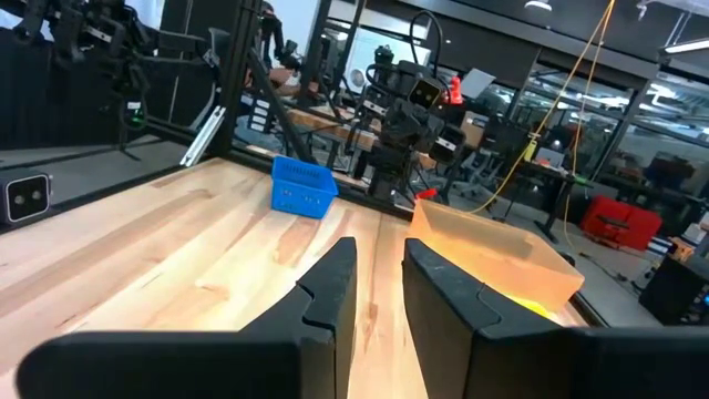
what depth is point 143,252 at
Roughly 0.39 m.
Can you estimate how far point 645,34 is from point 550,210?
Roughly 2.14 m.
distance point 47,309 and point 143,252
Roughly 0.11 m.
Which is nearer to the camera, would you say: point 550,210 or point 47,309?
Point 47,309.
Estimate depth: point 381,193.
Roughly 0.77 m.
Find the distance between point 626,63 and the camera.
Roughly 3.95 m.
